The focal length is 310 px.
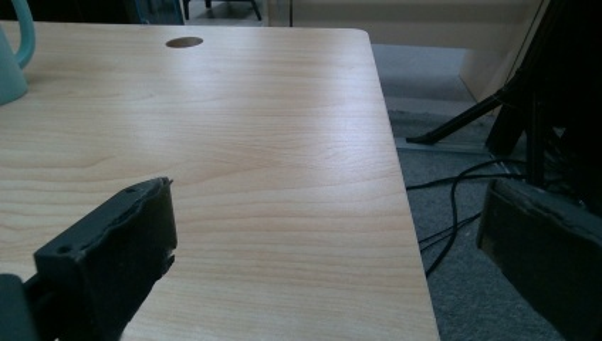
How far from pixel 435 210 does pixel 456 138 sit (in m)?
0.483

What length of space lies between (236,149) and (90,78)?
218mm

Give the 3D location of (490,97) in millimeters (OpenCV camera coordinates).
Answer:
(724, -277, 1168)

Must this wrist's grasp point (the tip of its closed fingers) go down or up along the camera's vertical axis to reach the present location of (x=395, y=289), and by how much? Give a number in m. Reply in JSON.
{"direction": "down", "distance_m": 0.046}

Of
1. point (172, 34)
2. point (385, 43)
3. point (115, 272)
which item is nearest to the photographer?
point (115, 272)

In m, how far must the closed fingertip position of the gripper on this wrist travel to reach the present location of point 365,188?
0.081

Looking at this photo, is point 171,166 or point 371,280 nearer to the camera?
point 371,280

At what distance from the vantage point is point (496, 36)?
4.267 feet

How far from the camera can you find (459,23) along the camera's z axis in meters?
1.291

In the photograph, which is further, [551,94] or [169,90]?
[551,94]

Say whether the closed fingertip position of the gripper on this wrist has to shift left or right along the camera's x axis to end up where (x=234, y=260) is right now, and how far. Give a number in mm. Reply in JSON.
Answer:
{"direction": "left", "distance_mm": 40}

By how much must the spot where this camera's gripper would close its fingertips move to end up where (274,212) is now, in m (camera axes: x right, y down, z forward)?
(-0.023, 0.017, 0.059)

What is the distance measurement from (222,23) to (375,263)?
127.12 inches

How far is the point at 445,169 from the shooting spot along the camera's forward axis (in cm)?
122.9

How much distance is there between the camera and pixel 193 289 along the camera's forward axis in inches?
5.34

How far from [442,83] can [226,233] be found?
1.964m

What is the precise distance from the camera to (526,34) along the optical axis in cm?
127.4

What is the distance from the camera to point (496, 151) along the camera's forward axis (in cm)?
126.2

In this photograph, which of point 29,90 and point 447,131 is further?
point 447,131

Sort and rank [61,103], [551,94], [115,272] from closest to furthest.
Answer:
[115,272]
[61,103]
[551,94]

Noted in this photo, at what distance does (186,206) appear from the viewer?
175 mm

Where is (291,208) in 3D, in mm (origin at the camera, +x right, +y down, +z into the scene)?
(-5, 21, 174)

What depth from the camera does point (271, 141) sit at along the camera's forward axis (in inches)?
8.91

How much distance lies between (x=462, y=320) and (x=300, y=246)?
0.814 m

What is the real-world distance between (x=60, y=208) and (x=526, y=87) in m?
1.324

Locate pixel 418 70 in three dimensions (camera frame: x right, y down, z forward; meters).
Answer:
(0.760, -0.645, 1.987)

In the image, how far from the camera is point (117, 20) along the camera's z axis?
134.1 centimetres
